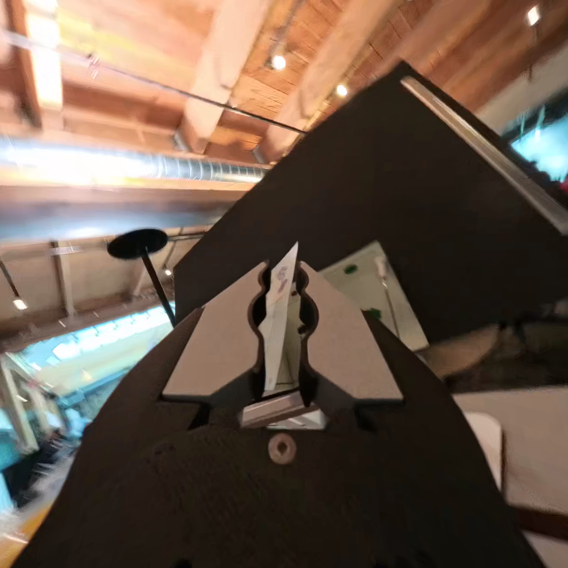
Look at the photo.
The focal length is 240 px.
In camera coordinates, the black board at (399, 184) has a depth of 0.23 metres.
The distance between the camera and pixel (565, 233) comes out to 0.15 metres.
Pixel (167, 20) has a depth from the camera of 1.91 metres.
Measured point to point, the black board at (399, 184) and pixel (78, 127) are 3.13 metres apart.
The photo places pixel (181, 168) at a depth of 2.30 metres.
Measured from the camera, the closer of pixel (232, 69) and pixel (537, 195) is pixel (537, 195).
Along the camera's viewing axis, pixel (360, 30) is 2.49 metres out.
